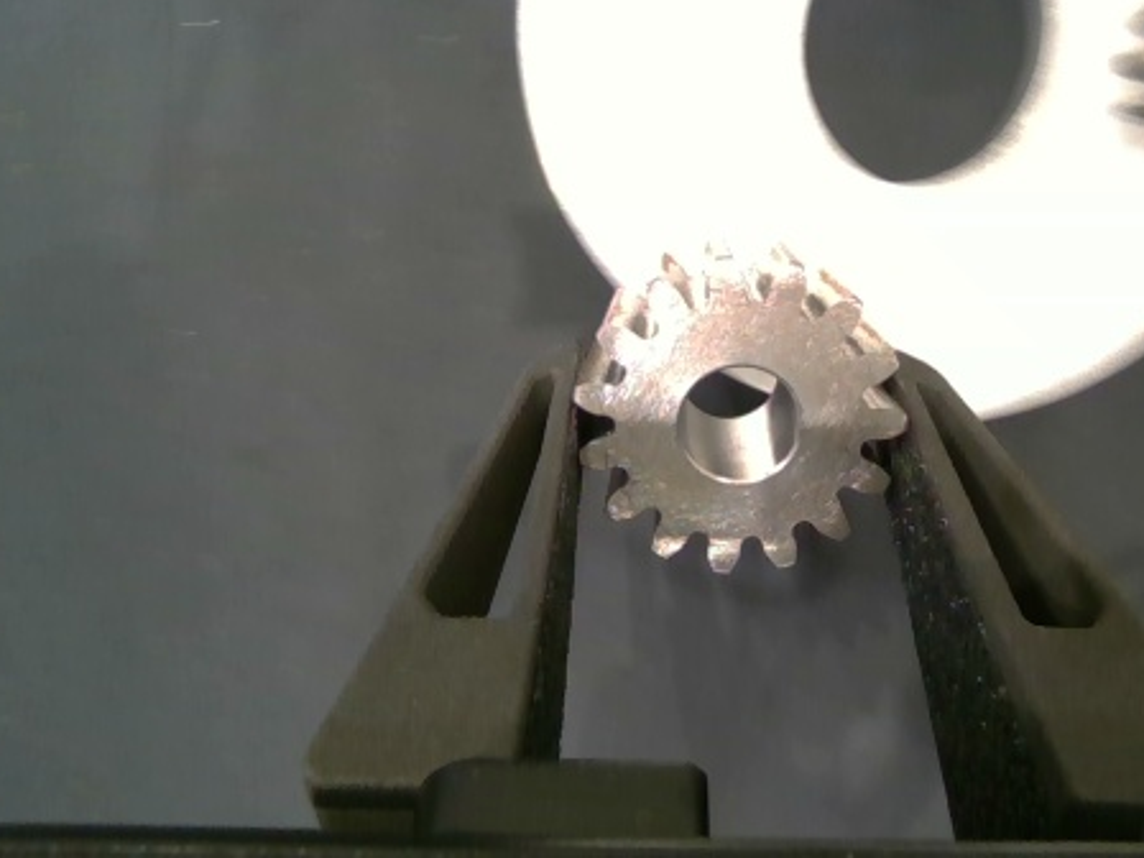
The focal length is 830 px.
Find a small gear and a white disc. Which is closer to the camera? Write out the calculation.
Small gear: pixel (700, 330), depth ≈ 10.2 cm
White disc: pixel (1030, 261), depth ≈ 16.0 cm
Depths: 10.2 < 16.0
Closer: small gear
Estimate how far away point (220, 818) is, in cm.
18.4
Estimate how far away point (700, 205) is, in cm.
15.5
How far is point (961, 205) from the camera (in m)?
0.158
